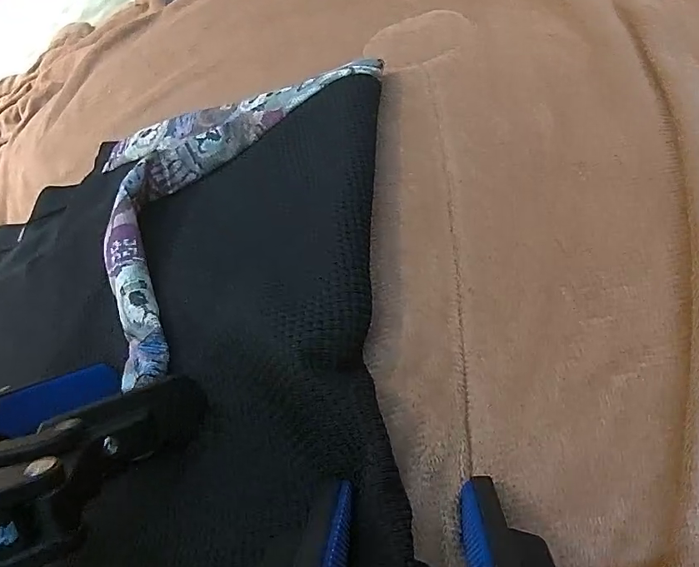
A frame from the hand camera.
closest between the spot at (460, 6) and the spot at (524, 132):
spot at (524, 132)
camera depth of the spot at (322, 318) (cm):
15
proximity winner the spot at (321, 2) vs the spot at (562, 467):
spot at (562, 467)
